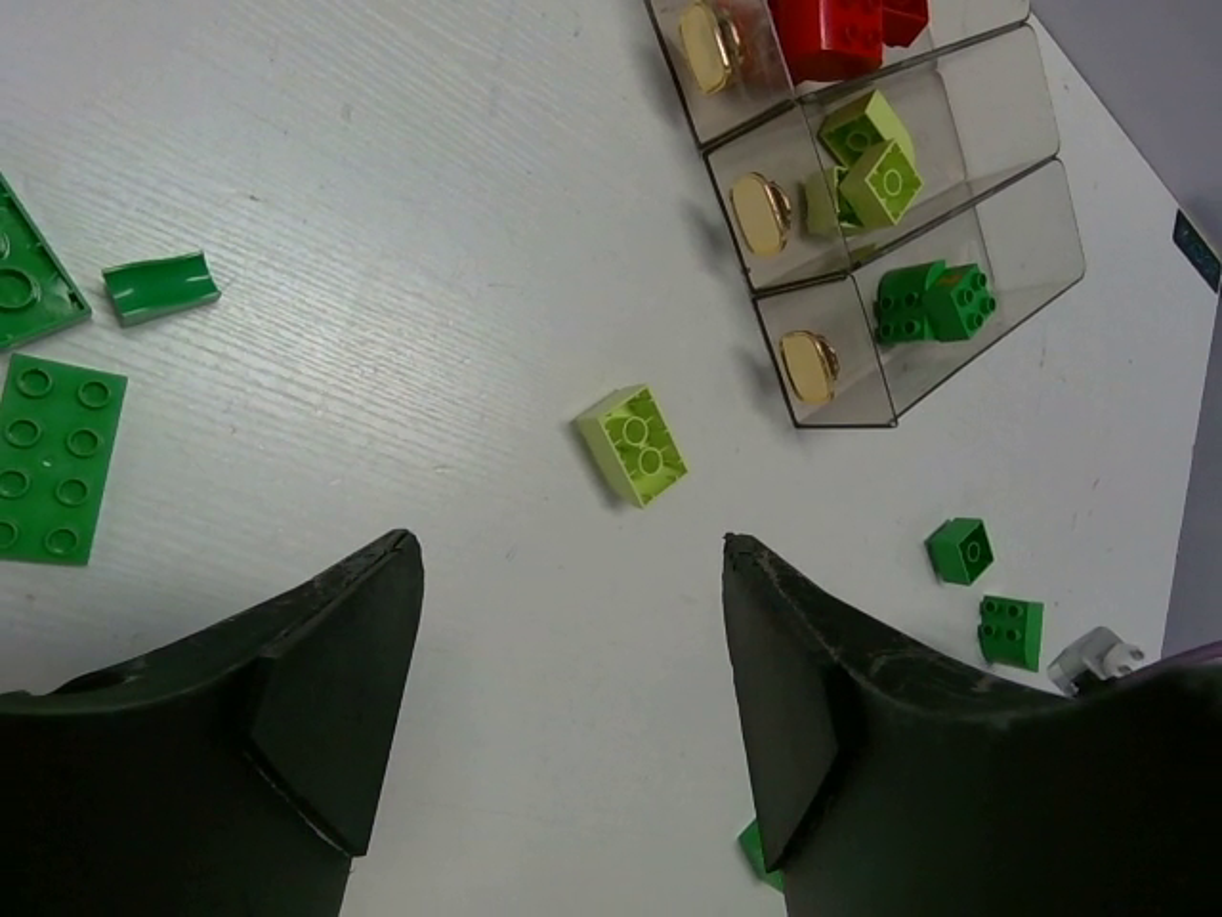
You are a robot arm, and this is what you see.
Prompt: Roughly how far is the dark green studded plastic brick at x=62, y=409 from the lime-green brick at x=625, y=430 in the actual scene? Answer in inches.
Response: It comes to 8.2in.

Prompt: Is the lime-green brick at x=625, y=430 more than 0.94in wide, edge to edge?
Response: yes

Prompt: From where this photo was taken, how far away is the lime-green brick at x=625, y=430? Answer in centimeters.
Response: It's about 33.6cm away.

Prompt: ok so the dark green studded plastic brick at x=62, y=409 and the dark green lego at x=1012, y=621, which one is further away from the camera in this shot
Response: The dark green lego sits farther back.

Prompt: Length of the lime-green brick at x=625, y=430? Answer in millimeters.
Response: 52mm, roughly.

